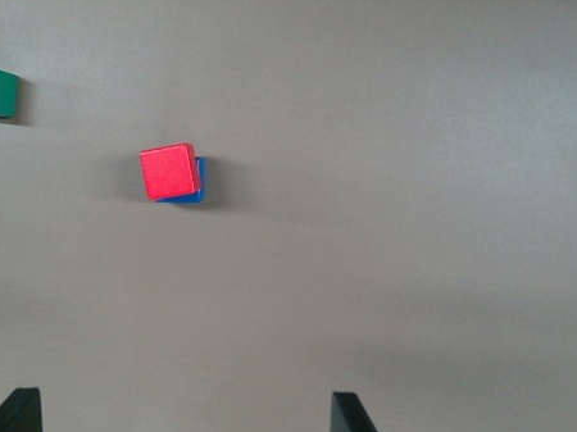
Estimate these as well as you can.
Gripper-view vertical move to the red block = up
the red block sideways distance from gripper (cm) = 4.1 left
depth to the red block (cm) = 48.8
